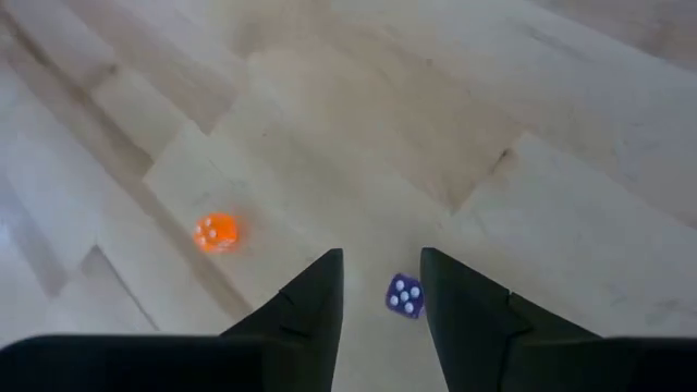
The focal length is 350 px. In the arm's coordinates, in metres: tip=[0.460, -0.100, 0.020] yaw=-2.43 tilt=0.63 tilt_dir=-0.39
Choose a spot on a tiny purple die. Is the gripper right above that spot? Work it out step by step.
Tiny purple die: pixel (405, 294)
Where the gripper would land: (404, 263)
Error right in the picture ≈ 0.001 m
Error up in the picture ≈ -0.011 m
Picture right, in the arm's axes = (cos(yaw), sin(yaw)) = (cos(-2.43), sin(-2.43)) = (-0.757, -0.653)
Picture up, in the arm's axes = (-sin(yaw), cos(yaw)) = (0.653, -0.757)
Move = error right × picture right + error up × picture up = 0.001 × (-0.757, -0.653) + (-0.011) × (0.653, -0.757) = (-0.008, 0.008) m
New position = tip + move = (0.460, -0.100) + (-0.008, 0.008) = (0.452, -0.092) m
Length of the move = √((-0.008)² + 0.008²) = 0.011 m
Lined up (within 0.02 m)? 0.011 < 0.02, so yes
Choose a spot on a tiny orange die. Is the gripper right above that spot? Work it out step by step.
Tiny orange die: pixel (216, 233)
Where the gripper would land: (404, 263)
Error right in the picture ≈ -0.083 m
Error up in the picture ≈ 0.014 m
Picture right, in the arm's axes = (cos(yaw), sin(yaw)) = (cos(-2.43), sin(-2.43)) = (-0.757, -0.653)
Picture up, in the arm's axes = (-sin(yaw), cos(yaw)) = (0.653, -0.757)
Move = error right × picture right + error up × picture up = -0.083 × (-0.757, -0.653) + 0.014 × (0.653, -0.757) = (0.072, 0.044) m
New position = tip + move = (0.460, -0.100) + (0.072, 0.044) = (0.532, -0.056) m
Length of the move = √(0.072² + 0.044²) = 0.084 m
Lined up (within 0.02 m)? 0.084 ≥ 0.02, so no
